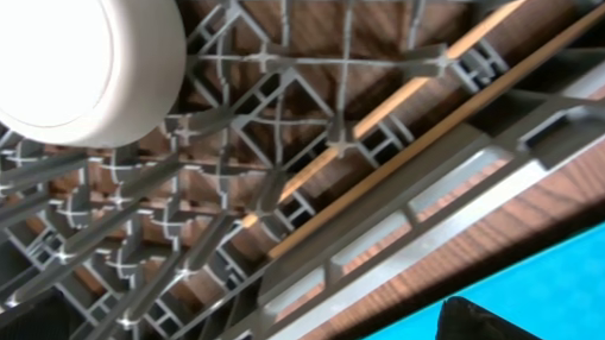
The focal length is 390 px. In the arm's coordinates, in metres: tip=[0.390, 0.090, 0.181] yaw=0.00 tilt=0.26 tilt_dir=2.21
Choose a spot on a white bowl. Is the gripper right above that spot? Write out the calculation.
White bowl: pixel (69, 49)
Going straight down, the gripper lands at: (295, 164)
Offset right in the image ≈ -0.103 m
Offset up in the image ≈ 0.068 m
Image right, in the arm's axes = (cos(yaw), sin(yaw)) = (cos(0.00), sin(0.00)) = (1.000, 0.000)
Image up, in the arm's axes = (-sin(yaw), cos(yaw)) = (0.000, 1.000)
Move = offset right × image right + offset up × image up = -0.103 × (1.000, 0.000) + 0.068 × (0.000, 1.000) = (-0.103, 0.068) m
Target = tip + move = (0.390, 0.090) + (-0.103, 0.068) = (0.287, 0.158) m
Length of the move = √((-0.103)² + 0.068²) = 0.123 m
Lined up (within 0.02 m)? 0.123 ≥ 0.02, so no
